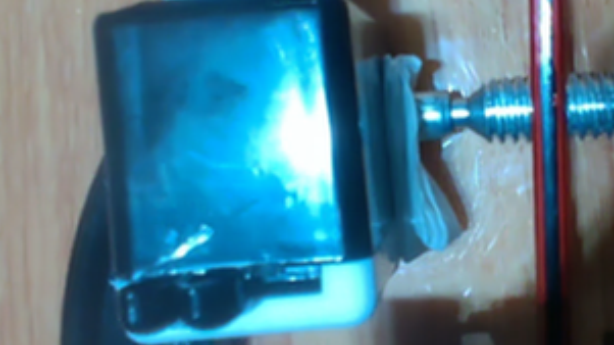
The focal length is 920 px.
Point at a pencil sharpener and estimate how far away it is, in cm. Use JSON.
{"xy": [245, 207], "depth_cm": 15.1}
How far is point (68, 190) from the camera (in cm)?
24.2
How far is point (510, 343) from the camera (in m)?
0.232
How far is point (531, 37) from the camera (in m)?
0.213
